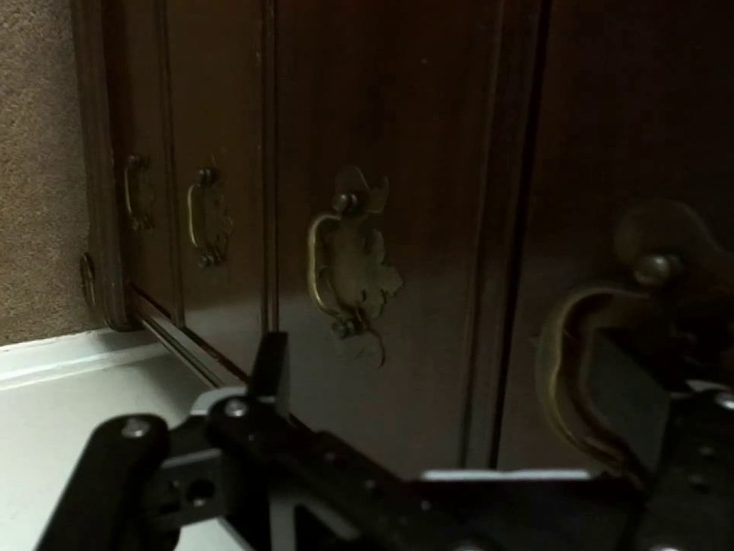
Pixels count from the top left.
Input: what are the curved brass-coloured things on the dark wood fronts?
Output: drawer handles
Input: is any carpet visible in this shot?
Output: Yes, there's some carpet in view.
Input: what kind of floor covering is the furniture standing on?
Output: brown carpet
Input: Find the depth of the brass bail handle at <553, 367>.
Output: Roughly 17.4 cm
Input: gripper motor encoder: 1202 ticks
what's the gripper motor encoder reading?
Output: The gripper motor encoder reads 1202 ticks.
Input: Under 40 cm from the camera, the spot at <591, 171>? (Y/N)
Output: Y
